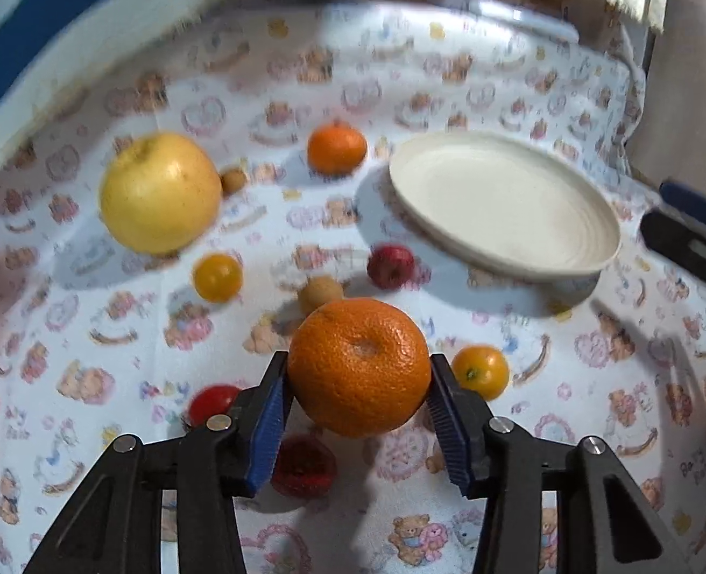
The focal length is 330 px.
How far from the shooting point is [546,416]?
13.5cm

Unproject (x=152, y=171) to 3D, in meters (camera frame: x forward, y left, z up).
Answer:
(0.159, 0.118, 0.067)

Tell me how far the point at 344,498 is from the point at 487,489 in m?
0.07

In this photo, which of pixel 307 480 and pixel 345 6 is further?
pixel 345 6

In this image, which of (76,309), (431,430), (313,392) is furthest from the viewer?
(76,309)

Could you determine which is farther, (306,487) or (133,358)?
(133,358)

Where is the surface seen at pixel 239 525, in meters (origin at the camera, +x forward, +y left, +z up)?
(0.105, 0.047, -0.099)

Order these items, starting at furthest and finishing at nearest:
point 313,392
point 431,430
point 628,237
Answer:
point 628,237, point 431,430, point 313,392

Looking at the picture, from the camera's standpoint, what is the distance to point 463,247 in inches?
7.10

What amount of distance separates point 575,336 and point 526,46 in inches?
11.05

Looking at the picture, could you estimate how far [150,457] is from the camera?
0.217ft

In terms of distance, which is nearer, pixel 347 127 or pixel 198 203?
pixel 198 203

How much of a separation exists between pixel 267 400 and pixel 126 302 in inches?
6.04

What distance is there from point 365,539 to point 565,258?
21.5cm

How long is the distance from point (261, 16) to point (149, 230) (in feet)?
0.57

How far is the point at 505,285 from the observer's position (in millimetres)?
190

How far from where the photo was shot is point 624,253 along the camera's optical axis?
0.699 feet

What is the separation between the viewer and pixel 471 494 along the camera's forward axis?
2.54 inches

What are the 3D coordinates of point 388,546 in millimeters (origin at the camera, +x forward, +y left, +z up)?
(102, -14, -104)

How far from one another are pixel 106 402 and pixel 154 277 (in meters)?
0.09

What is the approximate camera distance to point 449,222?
22.2 cm

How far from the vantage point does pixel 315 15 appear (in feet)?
0.60

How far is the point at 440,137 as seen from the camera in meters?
0.28
